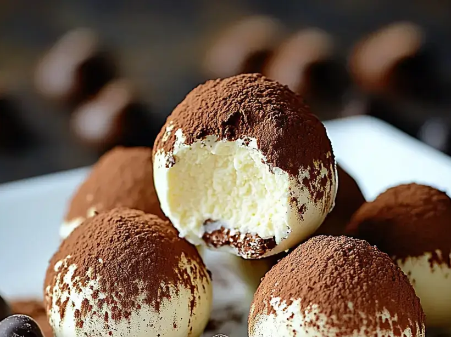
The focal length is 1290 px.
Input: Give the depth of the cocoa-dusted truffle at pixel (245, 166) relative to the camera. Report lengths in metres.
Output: about 0.215 metres
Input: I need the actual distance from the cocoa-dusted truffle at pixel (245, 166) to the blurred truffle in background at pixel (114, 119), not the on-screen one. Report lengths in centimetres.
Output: about 15.2 centimetres
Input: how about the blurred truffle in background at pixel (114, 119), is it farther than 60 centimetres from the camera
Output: no
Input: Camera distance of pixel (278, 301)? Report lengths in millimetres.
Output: about 203 millimetres
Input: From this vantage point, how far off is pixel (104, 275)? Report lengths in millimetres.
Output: about 212 millimetres
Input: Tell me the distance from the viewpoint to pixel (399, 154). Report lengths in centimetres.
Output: about 30.2 centimetres
